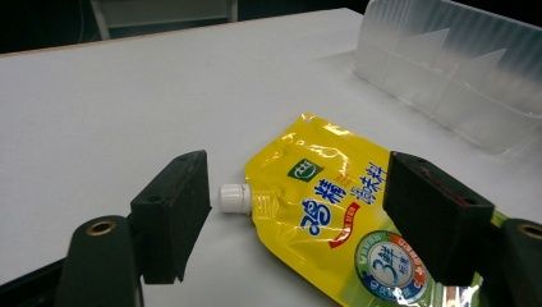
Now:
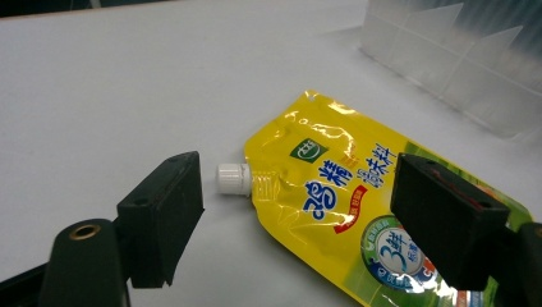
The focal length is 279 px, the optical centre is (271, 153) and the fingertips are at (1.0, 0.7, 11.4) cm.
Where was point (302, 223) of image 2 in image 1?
[299, 239]
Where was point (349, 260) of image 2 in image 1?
[344, 273]
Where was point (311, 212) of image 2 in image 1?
[307, 229]
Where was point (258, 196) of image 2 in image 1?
[258, 214]
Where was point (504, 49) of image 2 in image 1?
[489, 70]
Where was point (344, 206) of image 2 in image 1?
[338, 222]
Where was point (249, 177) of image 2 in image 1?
[250, 196]
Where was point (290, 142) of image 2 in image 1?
[288, 163]
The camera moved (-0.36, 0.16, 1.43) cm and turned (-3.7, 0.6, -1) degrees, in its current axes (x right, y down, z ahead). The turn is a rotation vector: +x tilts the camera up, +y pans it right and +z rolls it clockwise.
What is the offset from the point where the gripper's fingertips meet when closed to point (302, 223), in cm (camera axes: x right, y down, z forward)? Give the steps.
Match in image 1: (299, 239)
Lens distortion: small
With the camera's turn undone = (299, 239) rotated by (3.7, -0.6, 1) degrees = (294, 220)
Disparity in x = 294 - 302 = -8 px, too small to triangulate
Depth by eye ≈ 16.9 cm
Right of the camera = (x - centre x) · depth / focal length = (302 - 271) · 16.9 / 279 = 1.9 cm
Down from the camera = (y - centre y) · depth / focal length = (223 - 153) · 16.9 / 279 = 4.2 cm
Offset = (right, down, depth) - fingertips = (1.9, 4.2, 16.9) - (1.0, 0.7, 11.4) = (0.9, 3.5, 5.5) cm
Between the fingers? no
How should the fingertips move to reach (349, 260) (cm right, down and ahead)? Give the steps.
Match in image 1: (344, 273)
Lens distortion: small
With the camera's turn undone = (344, 273) rotated by (3.7, -0.6, 1) degrees = (337, 253)
Disparity in x = 337 - 349 = -12 px
Pixels from centre = 337 - 271 = 66 px
Depth = (focal length · move right - pixels from centre · move ahead) / disparity = (279 · (-0.36) - 66 · 1.43) / (-12) = (-100.44 - 94.38) / (-12) = -194.82 / (-12) = 16.2 cm
Right of the camera = (x - centre x) · depth / focal length = (349 - 271) · 16.2 / 279 = 4.5 cm
Down from the camera = (y - centre y) · depth / focal length = (260 - 153) · 16.2 / 279 = 6.2 cm
Offset = (right, down, depth) - fingertips = (4.5, 6.2, 16.2) - (1.0, 0.7, 11.4) = (3.5, 5.5, 4.8) cm
Between the fingers? no
